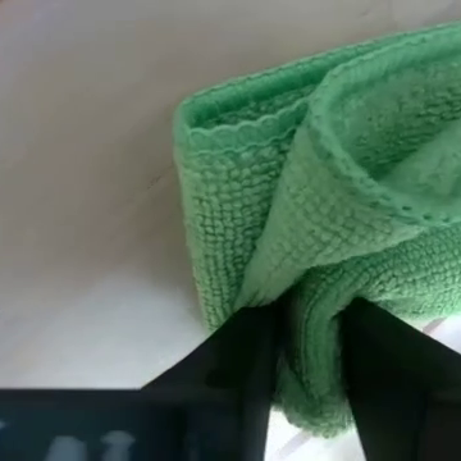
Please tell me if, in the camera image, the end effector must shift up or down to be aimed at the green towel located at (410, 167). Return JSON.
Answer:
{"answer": "up"}
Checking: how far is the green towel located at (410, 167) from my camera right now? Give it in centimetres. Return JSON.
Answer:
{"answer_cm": 8.7}
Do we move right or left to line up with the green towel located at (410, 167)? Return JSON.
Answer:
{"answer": "right"}
